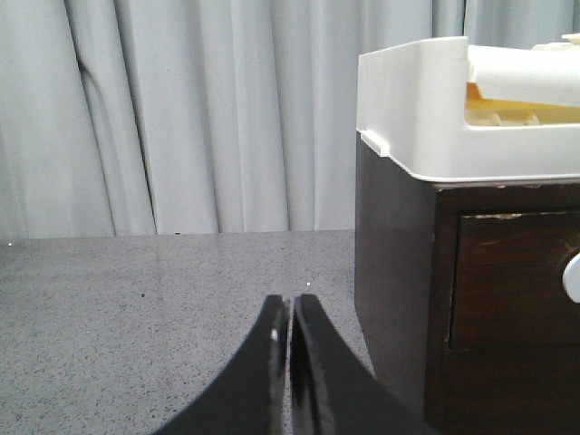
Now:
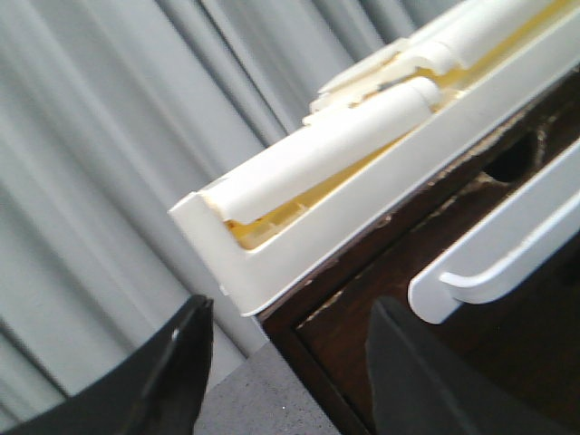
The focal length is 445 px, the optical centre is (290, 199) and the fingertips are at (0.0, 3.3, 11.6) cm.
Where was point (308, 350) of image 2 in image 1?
[457, 240]
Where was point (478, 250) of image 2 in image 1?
out of view
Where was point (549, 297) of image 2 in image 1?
out of view
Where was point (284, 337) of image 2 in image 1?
[446, 215]
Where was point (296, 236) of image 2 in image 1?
[515, 140]
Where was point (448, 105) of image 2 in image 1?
out of view
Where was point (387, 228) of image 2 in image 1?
out of view
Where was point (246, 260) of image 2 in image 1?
[461, 130]
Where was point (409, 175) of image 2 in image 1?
out of view
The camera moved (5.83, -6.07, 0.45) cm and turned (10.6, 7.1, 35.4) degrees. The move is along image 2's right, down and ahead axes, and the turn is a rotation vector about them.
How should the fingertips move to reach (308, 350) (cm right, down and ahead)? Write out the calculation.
In image 1: (457, 240)
Lens distortion: small
With the camera's turn undone = (457, 240) rotated by (-10.6, -7.1, -35.4) degrees = (419, 230)
Disparity in y = 230 − 350 = -120 px
Pixels from centre = 230 − 199 = 31 px
Depth = (focal length × move down − pixels from centre × move ahead) / disparity = (445 × (-6.07) − 31 × 0.45) / (-120) = (-2701.15 − 13.95) / (-120) = -2715.1 / (-120) = 22.6 cm
Right of the camera = (x − centre x) × depth / focal length = (308 − 290) × 22.6 / 445 = 0.9 cm
Down from the camera = (y − centre y) × depth / focal length = (350 − 199) × 22.6 / 445 = 7.7 cm
From the fingertips = (right, down, depth) − fingertips = (0.9, 7.7, 22.6) − (0.0, 3.3, 11.6) = (0.9, 4.4, 11.0) cm
If I closed now, would that point be between the fingertips? no
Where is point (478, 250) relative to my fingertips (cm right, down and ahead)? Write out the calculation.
In image 1: out of view, so can't triangulate
Depth ≈ 24.8 cm
Right of the camera ≈ 10.3 cm
Down from the camera ≈ 2.8 cm
From the fingertips = (right, down, depth) − fingertips = (10.3, 2.8, 24.8) − (0.0, 3.3, 11.6) = (10.3, -0.5, 13.2) cm
If I closed now, would that point be between the fingertips? no
